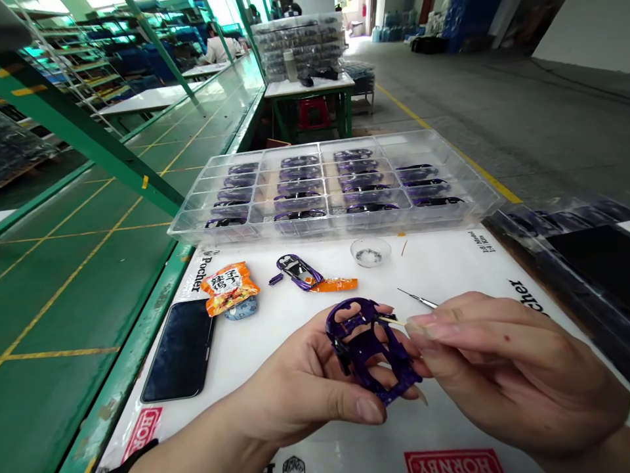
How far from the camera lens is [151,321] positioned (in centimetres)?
36.1

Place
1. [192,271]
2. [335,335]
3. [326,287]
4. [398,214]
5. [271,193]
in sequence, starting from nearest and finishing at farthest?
[335,335] → [326,287] → [398,214] → [192,271] → [271,193]

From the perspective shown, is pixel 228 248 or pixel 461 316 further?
pixel 228 248

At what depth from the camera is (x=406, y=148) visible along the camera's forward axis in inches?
22.60

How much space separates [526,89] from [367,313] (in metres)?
3.281

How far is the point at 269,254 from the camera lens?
1.394 feet

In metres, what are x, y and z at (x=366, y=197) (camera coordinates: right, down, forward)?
(0.106, -0.103, 0.416)

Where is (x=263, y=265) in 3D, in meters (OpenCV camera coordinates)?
(-0.099, 0.074, 0.402)

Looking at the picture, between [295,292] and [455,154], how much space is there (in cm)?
48.6

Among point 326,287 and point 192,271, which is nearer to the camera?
point 326,287

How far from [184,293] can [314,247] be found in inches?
10.27

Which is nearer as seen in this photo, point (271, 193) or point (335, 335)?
point (335, 335)

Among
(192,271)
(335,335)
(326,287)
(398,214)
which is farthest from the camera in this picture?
(192,271)

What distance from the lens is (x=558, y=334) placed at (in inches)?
3.62

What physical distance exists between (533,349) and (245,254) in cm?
42.2

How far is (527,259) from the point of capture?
0.472 m

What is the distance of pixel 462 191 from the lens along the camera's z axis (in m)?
0.404

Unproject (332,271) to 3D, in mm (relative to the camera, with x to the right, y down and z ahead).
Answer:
(33, 84, 371)

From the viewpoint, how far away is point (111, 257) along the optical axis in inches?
19.68

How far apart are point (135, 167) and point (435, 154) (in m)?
0.621

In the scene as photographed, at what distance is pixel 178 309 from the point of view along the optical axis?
1.190 ft

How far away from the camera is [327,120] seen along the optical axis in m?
2.328

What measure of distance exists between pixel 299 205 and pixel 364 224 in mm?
140
